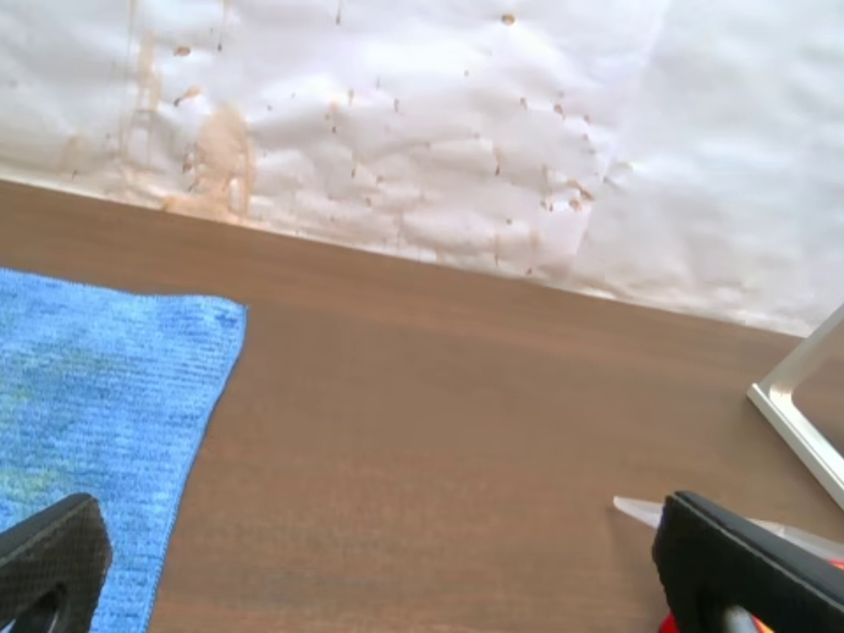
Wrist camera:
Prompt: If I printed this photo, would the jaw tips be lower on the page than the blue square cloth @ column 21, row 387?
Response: Yes.

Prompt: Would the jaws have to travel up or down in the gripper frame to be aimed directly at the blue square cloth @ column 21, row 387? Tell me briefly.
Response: Move the gripper down.

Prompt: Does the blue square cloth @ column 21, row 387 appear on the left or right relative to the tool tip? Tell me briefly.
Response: I'm going with left.

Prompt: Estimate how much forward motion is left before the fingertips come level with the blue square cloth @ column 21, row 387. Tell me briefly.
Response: 19.6 cm.

